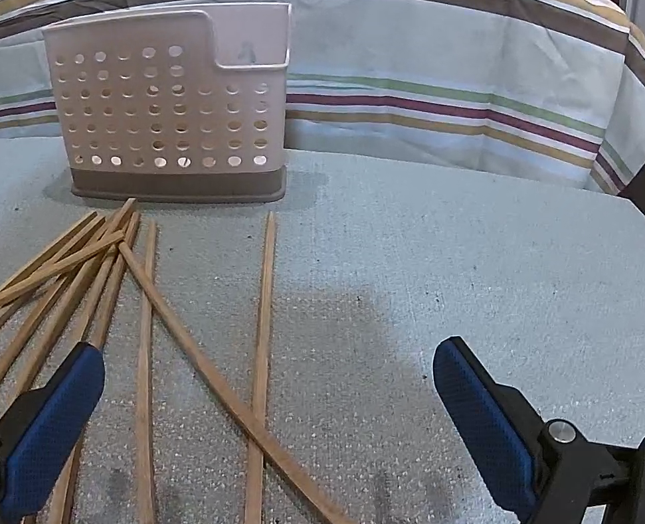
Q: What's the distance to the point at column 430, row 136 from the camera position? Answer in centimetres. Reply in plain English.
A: The point at column 430, row 136 is at a depth of 45.9 centimetres.
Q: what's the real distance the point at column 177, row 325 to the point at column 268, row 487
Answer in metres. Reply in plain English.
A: The point at column 177, row 325 and the point at column 268, row 487 are 0.096 metres apart.
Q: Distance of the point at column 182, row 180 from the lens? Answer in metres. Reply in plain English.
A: The distance from the camera to the point at column 182, row 180 is 0.294 metres.
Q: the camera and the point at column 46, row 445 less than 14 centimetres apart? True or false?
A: True
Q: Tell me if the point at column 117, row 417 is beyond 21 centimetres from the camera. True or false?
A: False
